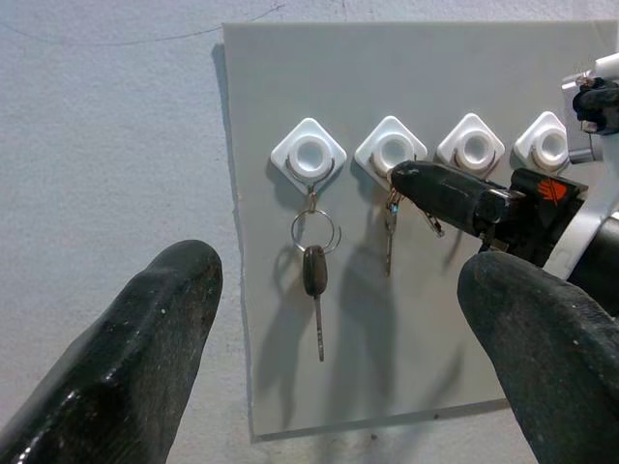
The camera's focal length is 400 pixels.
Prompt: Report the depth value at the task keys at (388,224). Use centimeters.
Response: 27.3 cm.

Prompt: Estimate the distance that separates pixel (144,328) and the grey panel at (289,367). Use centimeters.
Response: 22.6 cm.

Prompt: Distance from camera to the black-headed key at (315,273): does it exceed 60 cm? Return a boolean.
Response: False

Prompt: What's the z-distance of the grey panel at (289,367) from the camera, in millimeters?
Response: 274 mm.

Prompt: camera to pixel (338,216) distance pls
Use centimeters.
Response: 26.7 cm.

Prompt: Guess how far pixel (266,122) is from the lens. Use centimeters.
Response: 25.4 cm.

